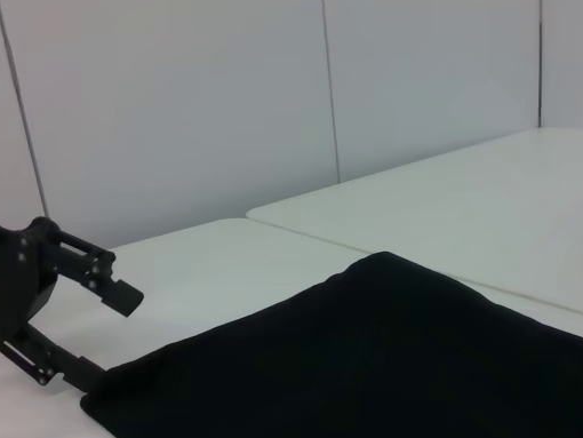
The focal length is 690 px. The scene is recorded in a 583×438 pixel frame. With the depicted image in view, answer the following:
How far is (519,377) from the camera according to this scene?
0.393 m

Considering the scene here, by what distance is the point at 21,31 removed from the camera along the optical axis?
73.0cm

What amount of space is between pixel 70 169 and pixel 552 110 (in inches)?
30.03

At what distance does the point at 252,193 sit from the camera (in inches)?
35.71

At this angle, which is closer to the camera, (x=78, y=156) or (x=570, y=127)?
(x=78, y=156)

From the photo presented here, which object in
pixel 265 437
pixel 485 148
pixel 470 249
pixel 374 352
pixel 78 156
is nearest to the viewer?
pixel 265 437

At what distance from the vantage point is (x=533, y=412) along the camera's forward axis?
14.15 inches

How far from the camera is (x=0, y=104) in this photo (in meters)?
0.735

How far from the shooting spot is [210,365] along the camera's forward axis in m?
0.438

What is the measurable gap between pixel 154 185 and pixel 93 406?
1.476ft

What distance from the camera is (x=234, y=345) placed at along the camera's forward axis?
1.512 ft

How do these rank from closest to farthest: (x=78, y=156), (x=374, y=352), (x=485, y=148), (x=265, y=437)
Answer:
(x=265, y=437) → (x=374, y=352) → (x=78, y=156) → (x=485, y=148)

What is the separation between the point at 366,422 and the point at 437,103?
751 millimetres

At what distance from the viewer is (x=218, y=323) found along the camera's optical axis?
0.526 meters

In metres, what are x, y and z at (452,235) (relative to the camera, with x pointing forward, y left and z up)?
(0.669, -0.156, -0.016)

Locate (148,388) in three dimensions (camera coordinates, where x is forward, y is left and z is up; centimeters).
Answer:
(42.1, 8.7, -10.3)

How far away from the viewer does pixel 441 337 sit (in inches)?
17.72

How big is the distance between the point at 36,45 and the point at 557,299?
0.570m

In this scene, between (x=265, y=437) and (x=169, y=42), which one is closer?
(x=265, y=437)

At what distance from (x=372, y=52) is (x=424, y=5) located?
10.9 cm

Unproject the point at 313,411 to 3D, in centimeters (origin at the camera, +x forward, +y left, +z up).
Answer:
(37.8, -1.2, -10.6)

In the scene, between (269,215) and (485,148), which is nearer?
(269,215)

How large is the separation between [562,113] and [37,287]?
0.939 metres
